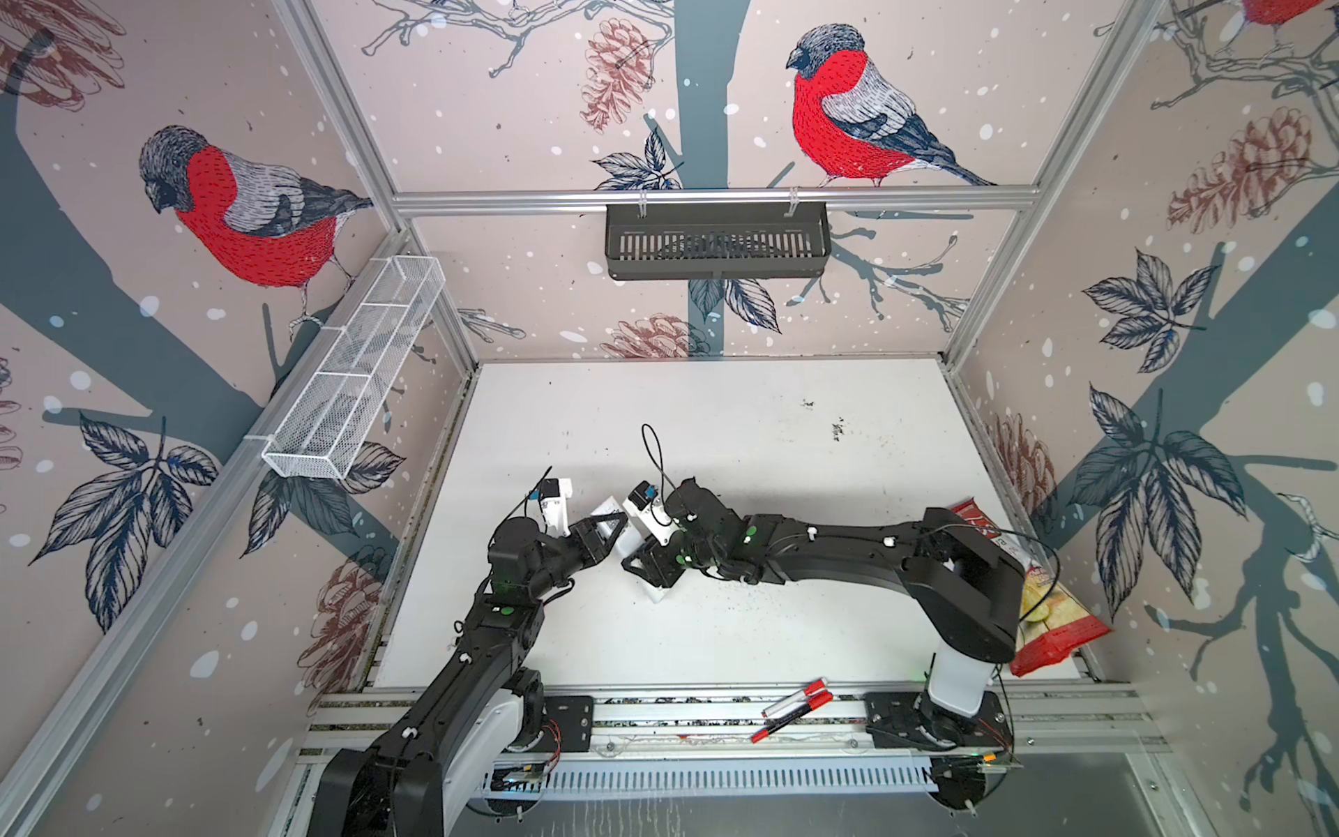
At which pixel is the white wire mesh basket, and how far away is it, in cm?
(333, 411), 74.9 cm
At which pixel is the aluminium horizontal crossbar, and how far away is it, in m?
(393, 198), 0.948 m
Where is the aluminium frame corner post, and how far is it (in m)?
(314, 43), 0.759 m
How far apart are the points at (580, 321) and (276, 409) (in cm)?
63.7
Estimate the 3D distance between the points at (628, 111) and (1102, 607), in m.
1.143
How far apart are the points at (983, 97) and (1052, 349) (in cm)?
45.4
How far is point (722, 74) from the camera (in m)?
0.844
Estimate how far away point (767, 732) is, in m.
0.735
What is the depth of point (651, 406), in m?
1.170
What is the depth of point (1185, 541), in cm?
67.4
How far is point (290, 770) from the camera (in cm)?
72.4
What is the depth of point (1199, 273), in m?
0.648
